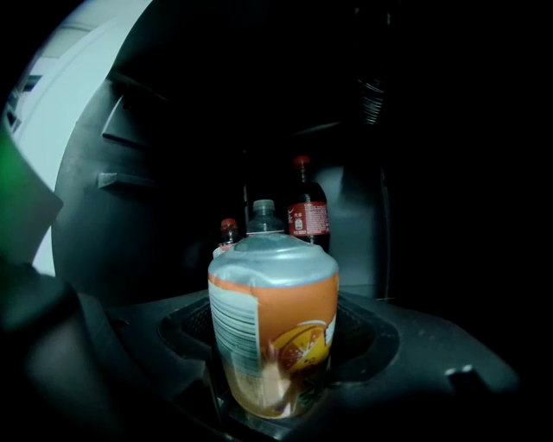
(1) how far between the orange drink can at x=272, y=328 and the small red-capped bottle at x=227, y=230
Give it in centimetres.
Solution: 19.3 centimetres
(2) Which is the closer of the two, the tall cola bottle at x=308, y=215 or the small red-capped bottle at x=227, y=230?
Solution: the tall cola bottle
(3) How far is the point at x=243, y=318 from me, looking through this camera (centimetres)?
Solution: 4.3 centimetres
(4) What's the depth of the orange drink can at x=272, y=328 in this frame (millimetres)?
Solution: 43 millimetres
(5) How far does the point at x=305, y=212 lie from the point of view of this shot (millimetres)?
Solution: 177 millimetres
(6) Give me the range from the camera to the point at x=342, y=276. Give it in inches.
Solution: 8.3 inches
